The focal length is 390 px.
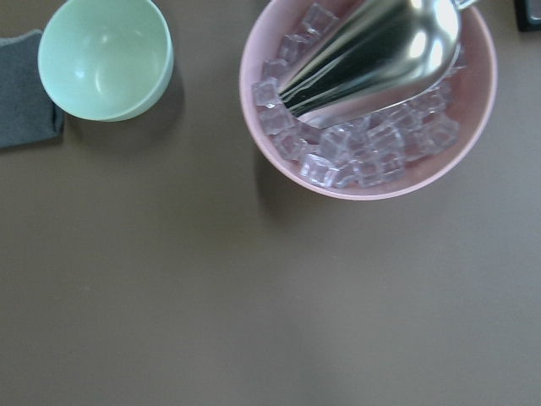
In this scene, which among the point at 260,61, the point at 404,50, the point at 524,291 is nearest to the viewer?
the point at 404,50

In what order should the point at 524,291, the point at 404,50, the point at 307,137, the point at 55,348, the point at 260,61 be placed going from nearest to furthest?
the point at 404,50
the point at 260,61
the point at 307,137
the point at 524,291
the point at 55,348

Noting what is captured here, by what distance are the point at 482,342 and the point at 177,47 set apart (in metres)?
0.448

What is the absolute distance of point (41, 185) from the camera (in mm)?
436

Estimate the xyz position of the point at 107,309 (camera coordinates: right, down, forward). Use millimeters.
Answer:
(-178, 117, 424)

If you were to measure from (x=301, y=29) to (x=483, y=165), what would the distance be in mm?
234

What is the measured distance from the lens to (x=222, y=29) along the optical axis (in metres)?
0.431

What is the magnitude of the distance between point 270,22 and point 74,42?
0.754 ft

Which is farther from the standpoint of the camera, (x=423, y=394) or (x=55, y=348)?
(x=55, y=348)

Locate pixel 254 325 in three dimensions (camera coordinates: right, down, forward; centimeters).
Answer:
(-1.8, 13.1, 41.3)

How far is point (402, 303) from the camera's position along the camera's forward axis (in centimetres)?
40.4

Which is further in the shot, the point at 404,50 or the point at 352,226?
the point at 352,226

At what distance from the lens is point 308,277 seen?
41.2 cm

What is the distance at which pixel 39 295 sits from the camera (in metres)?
0.430

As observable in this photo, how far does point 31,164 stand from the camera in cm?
43.8

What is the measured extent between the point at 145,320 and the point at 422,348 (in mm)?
292

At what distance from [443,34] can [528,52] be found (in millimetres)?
245

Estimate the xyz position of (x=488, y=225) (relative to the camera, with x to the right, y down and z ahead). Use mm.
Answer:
(223, 24, 402)

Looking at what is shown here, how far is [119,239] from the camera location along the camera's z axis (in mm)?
427

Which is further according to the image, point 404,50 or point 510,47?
point 510,47

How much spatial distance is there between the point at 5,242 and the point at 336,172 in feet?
1.224

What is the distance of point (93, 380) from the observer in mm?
422

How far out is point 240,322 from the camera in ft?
1.359
